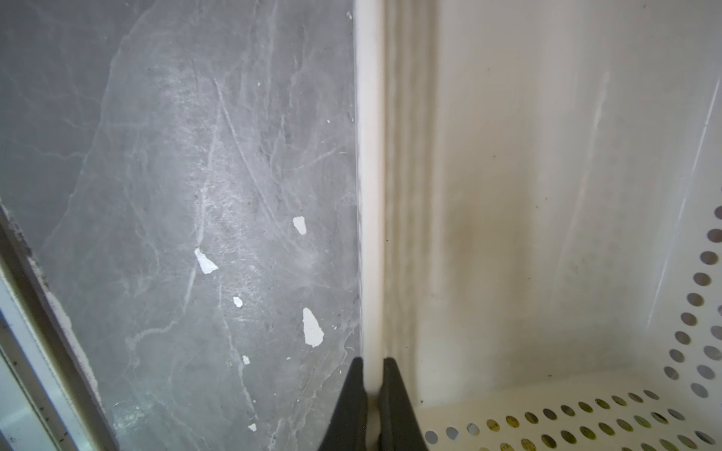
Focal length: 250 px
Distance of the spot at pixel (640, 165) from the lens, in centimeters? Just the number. 16.2
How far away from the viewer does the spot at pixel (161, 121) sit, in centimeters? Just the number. 12.5
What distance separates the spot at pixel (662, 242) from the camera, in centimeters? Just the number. 17.8
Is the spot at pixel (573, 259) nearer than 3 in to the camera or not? no
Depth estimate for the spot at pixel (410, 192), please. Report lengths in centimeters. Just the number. 14.8
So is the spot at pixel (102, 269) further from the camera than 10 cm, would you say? yes
